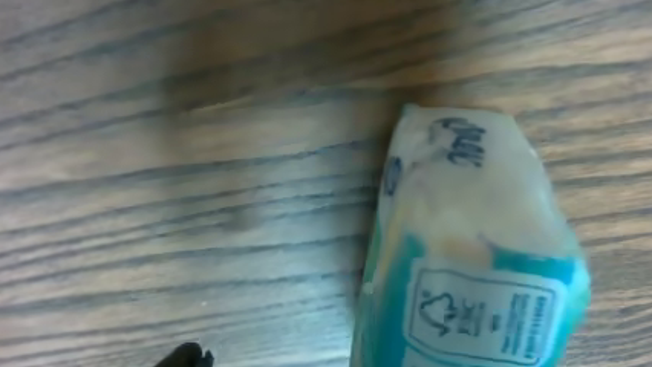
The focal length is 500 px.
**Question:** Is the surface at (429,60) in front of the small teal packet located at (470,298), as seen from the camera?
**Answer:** No.

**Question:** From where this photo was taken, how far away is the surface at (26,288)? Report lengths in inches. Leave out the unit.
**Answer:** 5

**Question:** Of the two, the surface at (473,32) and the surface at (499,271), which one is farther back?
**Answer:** surface at (473,32)

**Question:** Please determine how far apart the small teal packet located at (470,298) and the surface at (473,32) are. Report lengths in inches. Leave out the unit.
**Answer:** 2

